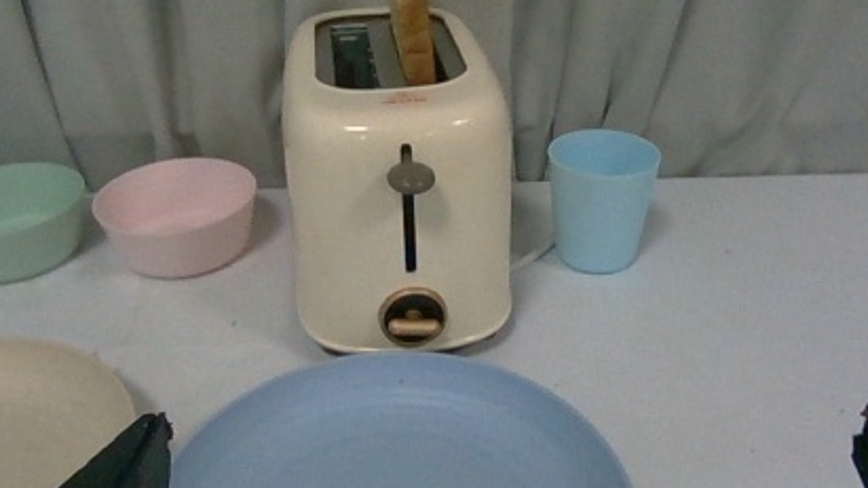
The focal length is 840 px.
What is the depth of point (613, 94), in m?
0.673
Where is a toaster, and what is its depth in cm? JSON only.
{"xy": [398, 165], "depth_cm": 44.3}
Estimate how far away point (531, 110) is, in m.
0.678
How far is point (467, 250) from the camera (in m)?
0.485
